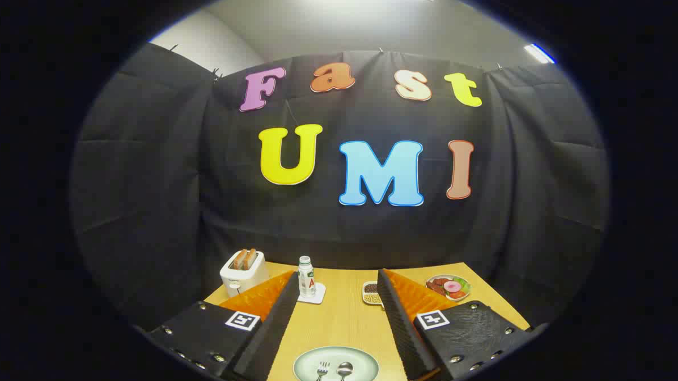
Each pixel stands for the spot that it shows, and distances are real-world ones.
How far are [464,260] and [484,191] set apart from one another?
1.437 feet

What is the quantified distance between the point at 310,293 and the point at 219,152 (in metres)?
0.837

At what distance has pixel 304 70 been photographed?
2.342 ft

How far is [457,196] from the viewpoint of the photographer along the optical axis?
2.339 feet

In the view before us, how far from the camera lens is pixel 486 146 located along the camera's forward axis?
0.674m

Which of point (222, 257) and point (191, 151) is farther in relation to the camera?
point (222, 257)

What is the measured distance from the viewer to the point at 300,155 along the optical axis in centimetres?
75.0

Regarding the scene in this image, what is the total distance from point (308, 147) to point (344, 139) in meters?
0.154

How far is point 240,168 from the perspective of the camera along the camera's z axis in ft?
2.500

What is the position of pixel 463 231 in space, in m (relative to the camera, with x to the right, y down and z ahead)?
(0.622, 0.231, 0.730)

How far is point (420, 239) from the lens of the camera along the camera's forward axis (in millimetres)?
744

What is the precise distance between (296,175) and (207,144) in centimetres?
56.1

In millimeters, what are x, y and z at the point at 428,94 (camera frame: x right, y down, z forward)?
(425, -535, 683)

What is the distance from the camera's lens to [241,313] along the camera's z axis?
0.200 ft

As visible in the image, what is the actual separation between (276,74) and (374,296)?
1232mm

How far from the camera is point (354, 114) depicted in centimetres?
72.4

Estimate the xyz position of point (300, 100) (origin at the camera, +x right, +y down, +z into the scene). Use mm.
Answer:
(-180, -478, 732)

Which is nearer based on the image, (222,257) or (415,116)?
(415,116)

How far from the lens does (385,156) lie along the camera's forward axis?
2.377 feet

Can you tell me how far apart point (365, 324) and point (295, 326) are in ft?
0.705
